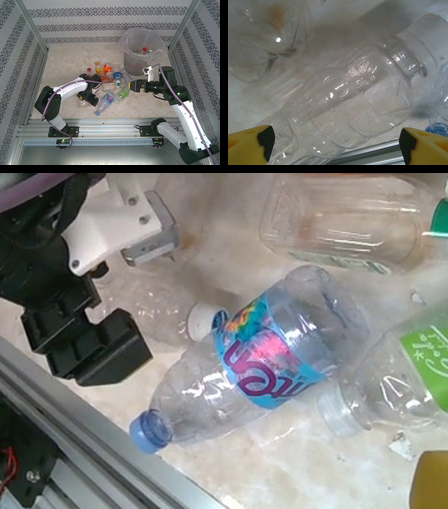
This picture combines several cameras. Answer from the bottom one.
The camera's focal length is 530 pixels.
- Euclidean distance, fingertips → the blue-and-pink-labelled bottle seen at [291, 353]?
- Around 25.2cm, I'd say.
